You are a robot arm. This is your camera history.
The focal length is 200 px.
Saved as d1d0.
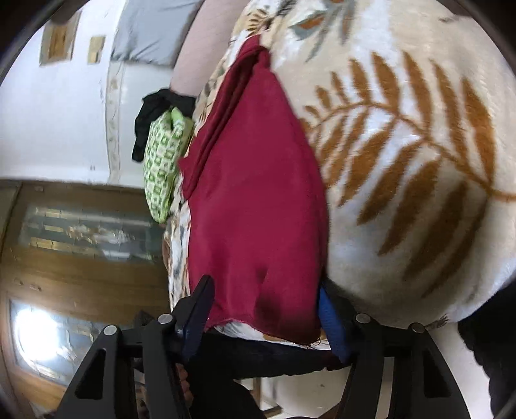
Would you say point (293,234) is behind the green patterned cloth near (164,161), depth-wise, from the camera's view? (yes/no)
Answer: No
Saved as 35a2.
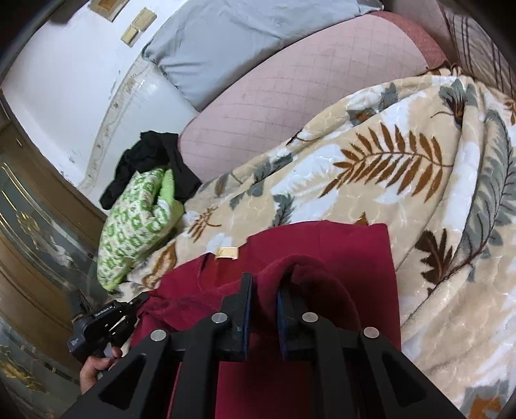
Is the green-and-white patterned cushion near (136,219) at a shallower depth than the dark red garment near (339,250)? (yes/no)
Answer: No
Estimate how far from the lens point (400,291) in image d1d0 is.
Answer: About 7.6cm
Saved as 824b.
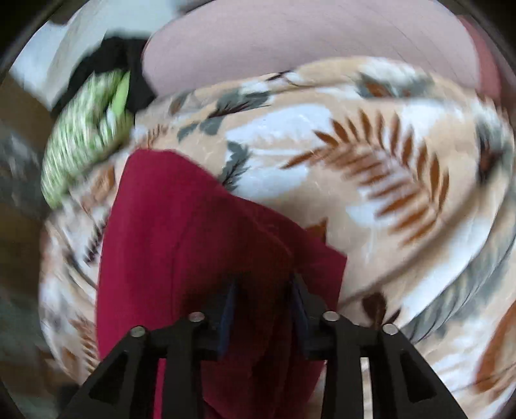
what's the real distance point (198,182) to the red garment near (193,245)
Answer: About 4.9cm
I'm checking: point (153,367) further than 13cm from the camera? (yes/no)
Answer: No
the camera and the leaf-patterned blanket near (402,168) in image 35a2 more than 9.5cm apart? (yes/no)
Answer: Yes
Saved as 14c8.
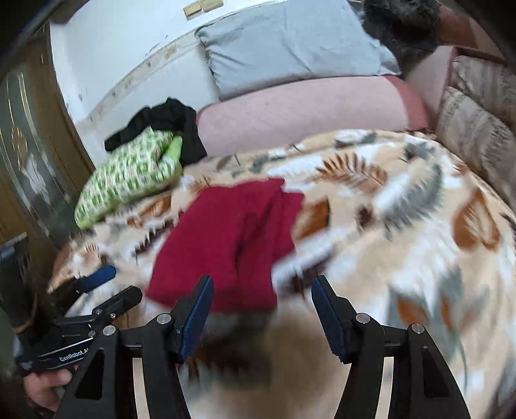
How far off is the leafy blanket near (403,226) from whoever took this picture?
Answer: About 23.4cm
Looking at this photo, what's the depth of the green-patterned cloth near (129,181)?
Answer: About 50.2cm
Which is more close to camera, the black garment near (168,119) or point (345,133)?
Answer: Point (345,133)
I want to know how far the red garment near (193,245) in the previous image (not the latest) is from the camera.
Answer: About 12.6cm
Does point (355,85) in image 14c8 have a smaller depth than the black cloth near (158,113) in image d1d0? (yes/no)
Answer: Yes
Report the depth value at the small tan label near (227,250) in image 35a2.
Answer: About 29.1cm
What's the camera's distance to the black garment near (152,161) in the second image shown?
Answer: About 53.0cm
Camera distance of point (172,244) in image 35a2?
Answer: About 44.7cm
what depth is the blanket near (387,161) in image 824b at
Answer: About 15.7cm
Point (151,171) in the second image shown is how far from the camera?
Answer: About 54.8cm
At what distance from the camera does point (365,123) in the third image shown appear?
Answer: About 16.5cm
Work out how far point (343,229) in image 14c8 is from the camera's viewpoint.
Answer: About 24.8cm
